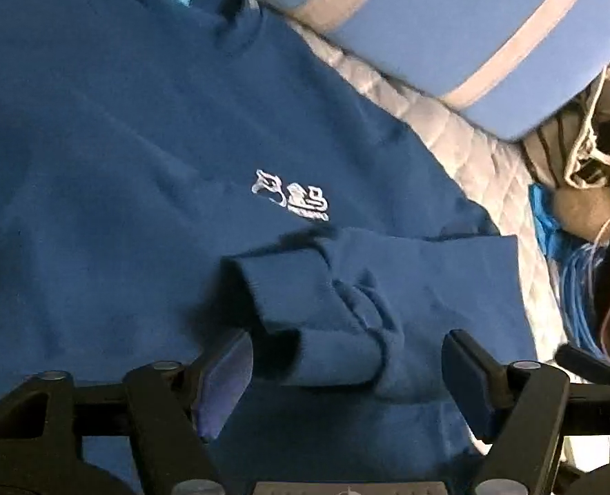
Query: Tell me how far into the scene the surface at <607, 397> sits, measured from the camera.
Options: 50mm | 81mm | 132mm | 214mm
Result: 81mm
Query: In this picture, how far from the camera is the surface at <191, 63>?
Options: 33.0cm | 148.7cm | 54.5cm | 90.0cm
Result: 33.0cm
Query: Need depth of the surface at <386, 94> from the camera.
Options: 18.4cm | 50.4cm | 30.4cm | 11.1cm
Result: 50.4cm
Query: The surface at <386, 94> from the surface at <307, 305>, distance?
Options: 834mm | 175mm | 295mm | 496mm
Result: 295mm
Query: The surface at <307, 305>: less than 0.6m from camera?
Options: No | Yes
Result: Yes
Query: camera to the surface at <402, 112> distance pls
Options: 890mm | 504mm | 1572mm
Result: 504mm
